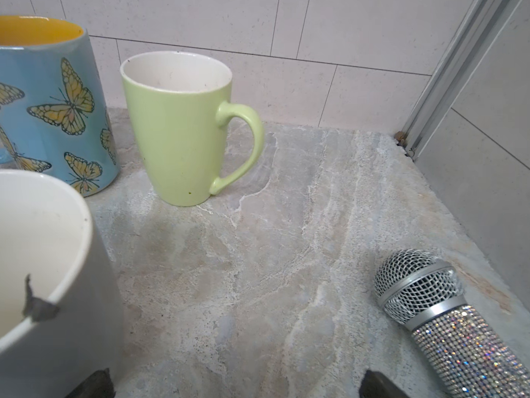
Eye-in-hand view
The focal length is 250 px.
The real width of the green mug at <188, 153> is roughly 8.8 cm.
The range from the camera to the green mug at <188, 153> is 20.6 cm.
